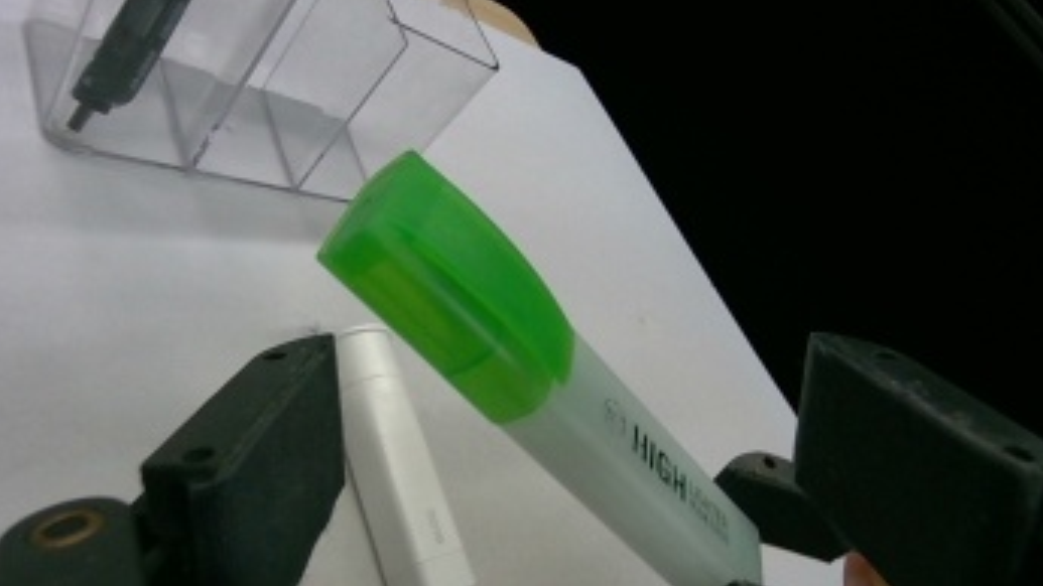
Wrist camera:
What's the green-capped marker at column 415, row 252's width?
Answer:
2.1 cm
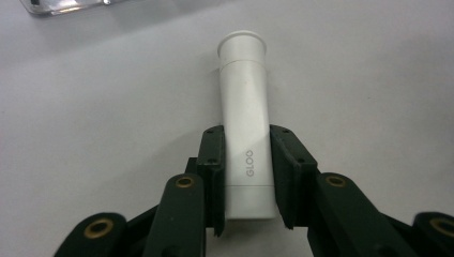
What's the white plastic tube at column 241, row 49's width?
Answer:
1.6 cm
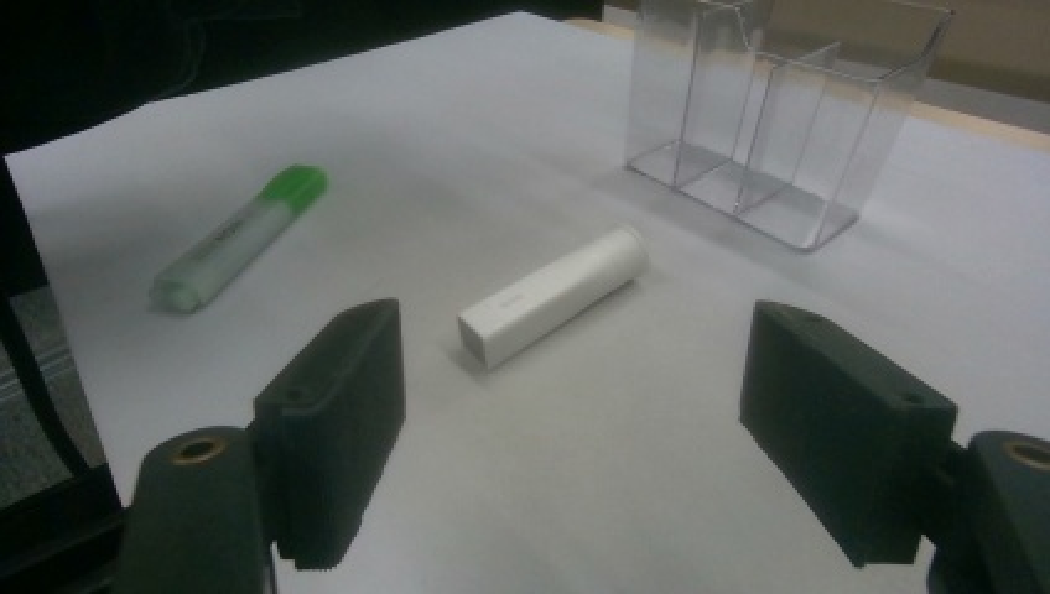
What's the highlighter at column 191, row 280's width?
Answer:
2.3 cm
